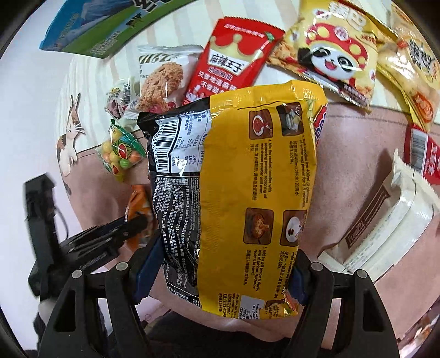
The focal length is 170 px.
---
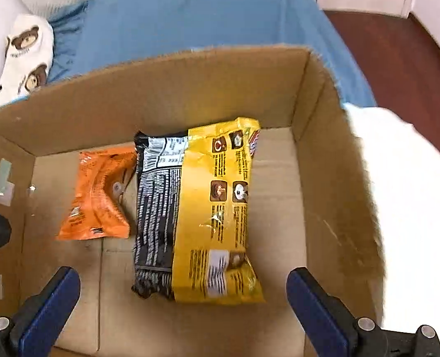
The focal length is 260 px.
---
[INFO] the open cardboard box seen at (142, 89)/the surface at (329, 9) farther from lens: the surface at (329, 9)
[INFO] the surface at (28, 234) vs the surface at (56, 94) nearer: the surface at (56, 94)
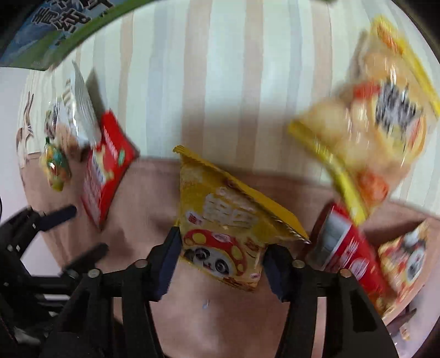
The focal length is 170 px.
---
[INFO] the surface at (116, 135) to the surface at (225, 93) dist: 15 cm
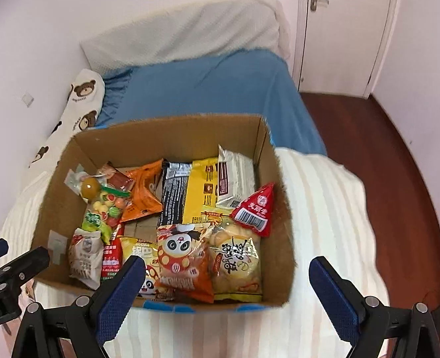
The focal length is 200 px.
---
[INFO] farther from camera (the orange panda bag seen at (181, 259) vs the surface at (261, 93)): the surface at (261, 93)
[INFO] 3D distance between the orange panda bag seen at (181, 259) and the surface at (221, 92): 107 cm
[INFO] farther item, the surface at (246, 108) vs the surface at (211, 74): the surface at (211, 74)
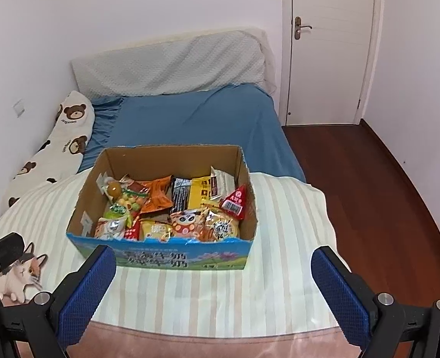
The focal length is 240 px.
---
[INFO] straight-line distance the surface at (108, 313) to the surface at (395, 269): 152 cm
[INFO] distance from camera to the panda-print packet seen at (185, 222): 47 cm
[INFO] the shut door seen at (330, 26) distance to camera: 143 cm
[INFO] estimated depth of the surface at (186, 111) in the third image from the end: 16 cm
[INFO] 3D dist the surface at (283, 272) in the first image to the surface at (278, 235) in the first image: 2 cm
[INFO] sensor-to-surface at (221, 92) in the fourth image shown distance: 112 cm
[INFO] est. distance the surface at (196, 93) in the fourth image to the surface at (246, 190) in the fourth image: 98 cm
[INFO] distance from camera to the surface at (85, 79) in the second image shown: 18 cm
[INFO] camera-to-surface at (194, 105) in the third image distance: 15 cm
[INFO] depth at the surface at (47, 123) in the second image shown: 22 cm
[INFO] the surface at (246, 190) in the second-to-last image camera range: 32 cm
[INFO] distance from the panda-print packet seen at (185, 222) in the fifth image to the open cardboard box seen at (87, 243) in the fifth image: 20 cm
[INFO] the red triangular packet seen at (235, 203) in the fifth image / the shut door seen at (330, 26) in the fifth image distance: 174 cm
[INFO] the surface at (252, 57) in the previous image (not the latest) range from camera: 130 cm
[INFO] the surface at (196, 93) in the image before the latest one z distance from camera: 114 cm
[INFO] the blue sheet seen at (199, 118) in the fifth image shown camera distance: 153 cm
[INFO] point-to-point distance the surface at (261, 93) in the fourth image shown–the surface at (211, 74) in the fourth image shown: 37 cm
